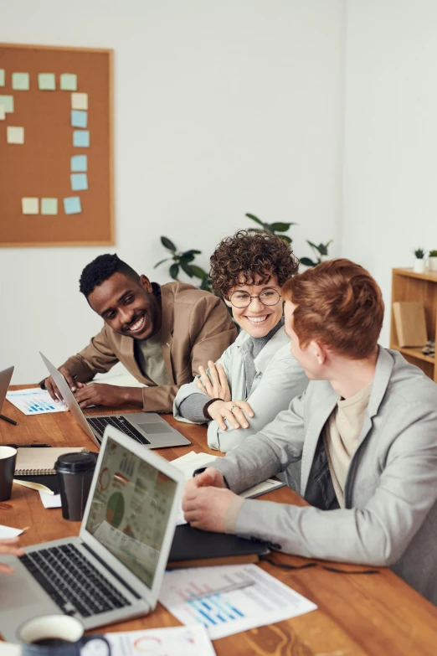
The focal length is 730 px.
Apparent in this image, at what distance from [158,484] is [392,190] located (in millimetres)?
3468

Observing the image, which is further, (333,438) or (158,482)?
(333,438)

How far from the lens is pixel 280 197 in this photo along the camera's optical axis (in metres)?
4.71

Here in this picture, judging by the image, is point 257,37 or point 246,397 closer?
point 246,397

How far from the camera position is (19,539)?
4.39 feet

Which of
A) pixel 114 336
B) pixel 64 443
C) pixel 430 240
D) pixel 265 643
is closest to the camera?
pixel 265 643

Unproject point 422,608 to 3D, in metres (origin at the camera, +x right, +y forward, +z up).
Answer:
(0.31, 1.11, -0.43)

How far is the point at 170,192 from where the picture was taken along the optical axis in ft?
14.8

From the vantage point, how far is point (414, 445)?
1293 millimetres

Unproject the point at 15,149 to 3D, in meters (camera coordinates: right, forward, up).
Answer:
(-1.18, 4.23, 1.04)

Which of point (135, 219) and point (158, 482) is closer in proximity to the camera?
point (158, 482)

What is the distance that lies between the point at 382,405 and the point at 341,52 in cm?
385

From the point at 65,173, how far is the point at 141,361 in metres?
1.95

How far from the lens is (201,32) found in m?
4.41

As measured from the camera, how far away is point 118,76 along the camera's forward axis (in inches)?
170

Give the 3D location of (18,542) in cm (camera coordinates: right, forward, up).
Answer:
(-36, 133, -39)

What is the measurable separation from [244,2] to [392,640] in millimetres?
4217

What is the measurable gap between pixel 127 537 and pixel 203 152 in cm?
366

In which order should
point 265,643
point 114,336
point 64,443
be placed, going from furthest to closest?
point 114,336
point 64,443
point 265,643

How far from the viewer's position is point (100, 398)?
2350 mm

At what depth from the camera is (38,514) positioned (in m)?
1.46

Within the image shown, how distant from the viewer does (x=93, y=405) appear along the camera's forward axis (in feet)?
7.82

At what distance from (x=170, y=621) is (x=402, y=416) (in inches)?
21.9
